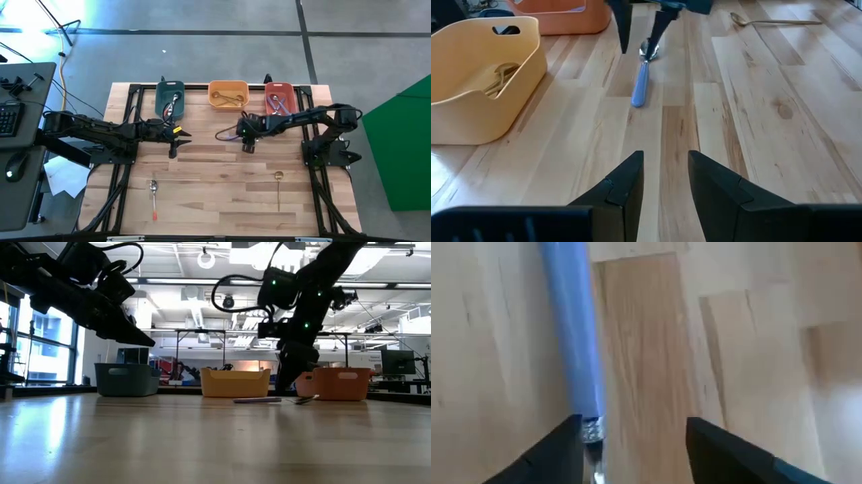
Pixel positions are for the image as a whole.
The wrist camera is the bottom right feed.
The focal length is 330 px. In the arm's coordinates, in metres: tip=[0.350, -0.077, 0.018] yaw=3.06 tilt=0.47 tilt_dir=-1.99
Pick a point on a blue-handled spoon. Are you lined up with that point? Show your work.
Blue-handled spoon: at (569, 312)
Where the gripper would land: (628, 422)
Error right in the picture ≈ -0.025 m
Error up in the picture ≈ 0.042 m
Picture right, in the arm's axes = (cos(yaw), sin(yaw)) = (cos(3.06), sin(3.06)) = (-0.997, 0.082)
Picture up, in the arm's axes = (-sin(yaw), cos(yaw)) = (-0.082, -0.997)
Move = error right × picture right + error up × picture up = -0.025 × (-0.997, 0.082) + 0.042 × (-0.082, -0.997) = (0.021, -0.044) m
Target = tip + move = (0.350, -0.077) + (0.021, -0.044) = (0.371, -0.121) m
Length of the move = √(0.021² + (-0.044)²) = 0.049 m
Lined up (within 0.02 m)? 0.049 ≥ 0.02, so no
